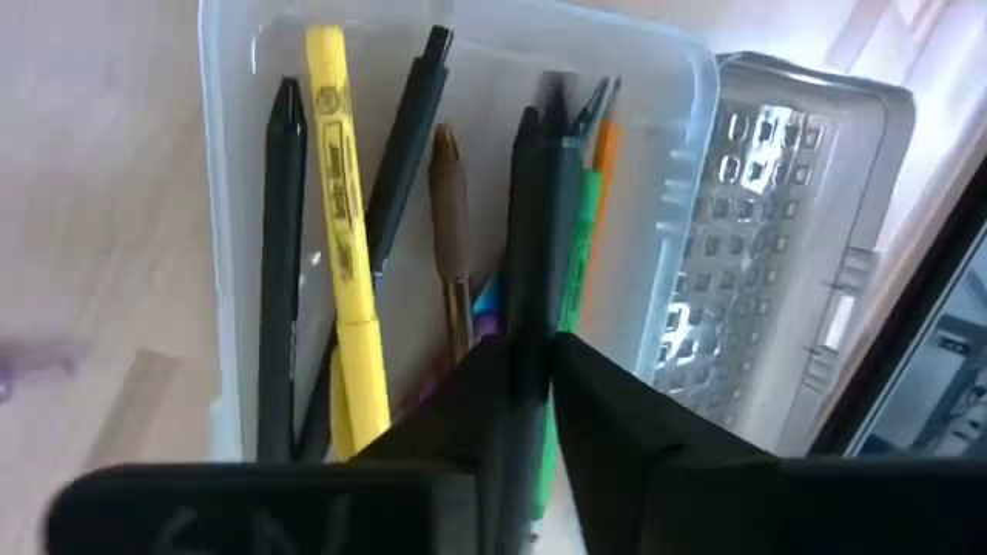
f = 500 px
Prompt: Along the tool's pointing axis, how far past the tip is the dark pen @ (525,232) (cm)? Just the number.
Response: 0.8

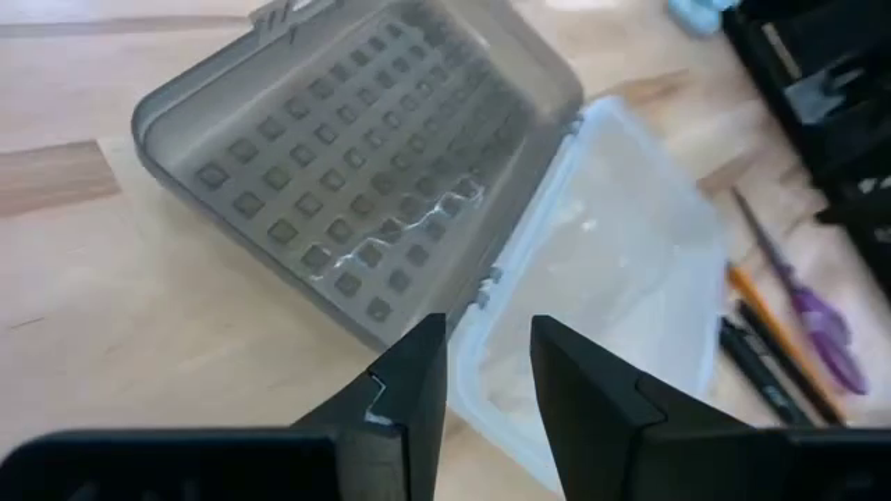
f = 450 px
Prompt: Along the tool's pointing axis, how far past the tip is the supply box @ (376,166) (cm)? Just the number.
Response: 13.6

